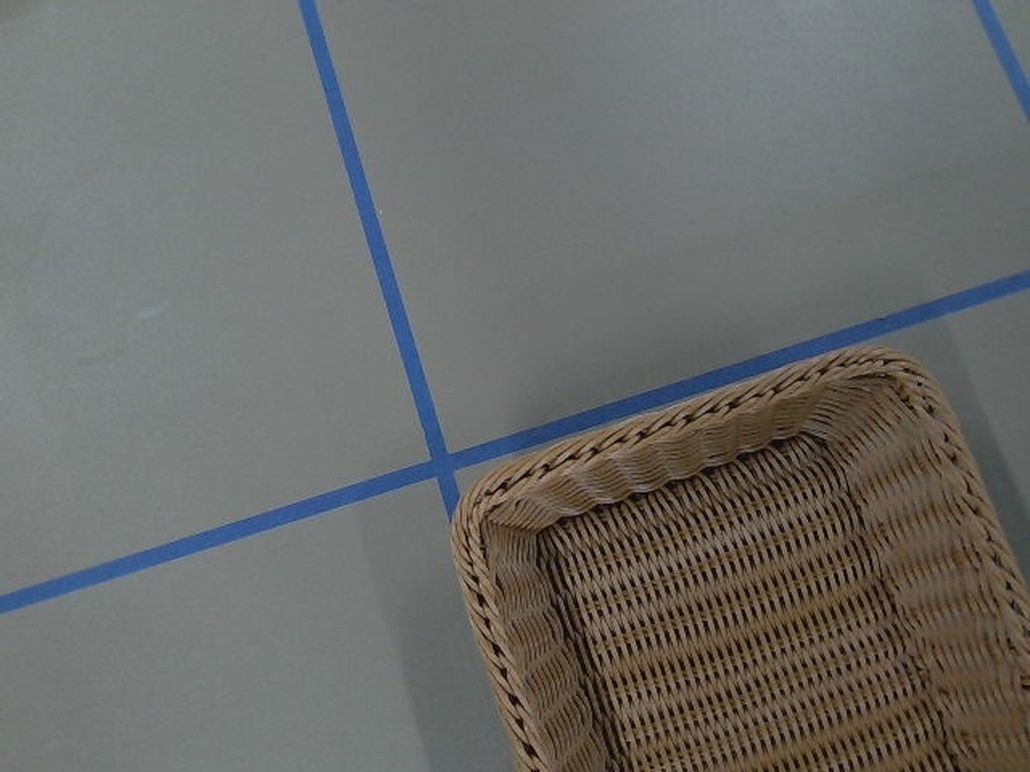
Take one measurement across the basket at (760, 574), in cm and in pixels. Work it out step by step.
Physical span ~ 25.9 cm
Edge pixels: (456, 559), (1013, 559)
Apparent span = 1013 - 456 = 557 px
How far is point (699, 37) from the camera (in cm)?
46.9
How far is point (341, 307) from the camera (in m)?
0.451
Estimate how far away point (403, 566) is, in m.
0.424
